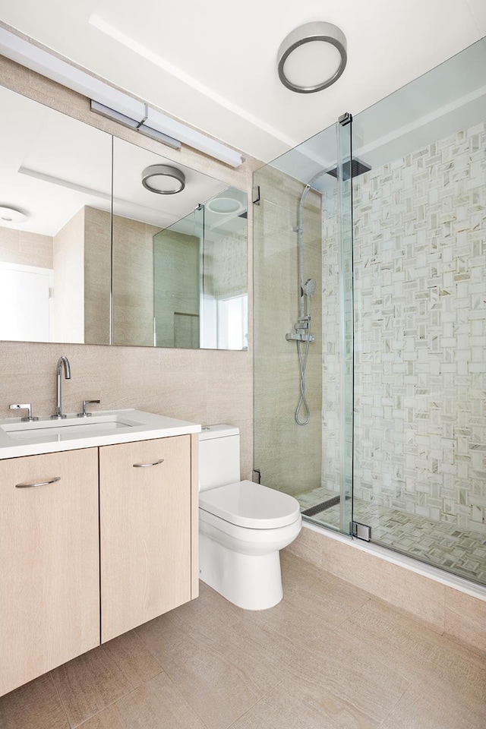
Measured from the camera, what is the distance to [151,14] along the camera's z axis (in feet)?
5.06

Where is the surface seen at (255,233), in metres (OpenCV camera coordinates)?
(0.08, -0.84, 2.53)

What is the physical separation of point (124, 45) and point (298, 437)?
2.05 meters

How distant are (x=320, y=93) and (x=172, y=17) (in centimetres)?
77

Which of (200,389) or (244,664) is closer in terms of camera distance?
(244,664)

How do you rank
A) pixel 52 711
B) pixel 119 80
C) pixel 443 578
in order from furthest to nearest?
pixel 119 80
pixel 443 578
pixel 52 711

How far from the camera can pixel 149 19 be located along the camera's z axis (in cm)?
157

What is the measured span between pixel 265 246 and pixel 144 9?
1251 millimetres

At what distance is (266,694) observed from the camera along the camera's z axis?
124 cm

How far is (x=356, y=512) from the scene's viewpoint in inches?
75.0

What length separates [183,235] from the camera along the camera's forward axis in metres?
2.17

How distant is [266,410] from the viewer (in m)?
2.45

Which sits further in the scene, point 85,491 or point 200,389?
point 200,389

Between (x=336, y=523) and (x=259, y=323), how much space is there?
1.24m

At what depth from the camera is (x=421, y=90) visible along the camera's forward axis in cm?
169

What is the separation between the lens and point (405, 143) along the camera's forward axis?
70.1 inches

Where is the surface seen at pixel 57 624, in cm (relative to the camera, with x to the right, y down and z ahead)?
(-55, 77, 117)

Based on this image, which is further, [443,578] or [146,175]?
[146,175]

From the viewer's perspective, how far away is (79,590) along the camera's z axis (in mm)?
1206

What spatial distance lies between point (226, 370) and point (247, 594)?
1190 millimetres

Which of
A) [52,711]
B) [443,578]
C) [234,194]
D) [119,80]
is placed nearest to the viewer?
[52,711]

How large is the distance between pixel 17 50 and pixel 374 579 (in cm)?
264

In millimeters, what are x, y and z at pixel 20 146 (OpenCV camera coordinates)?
(-930, -908, 1643)
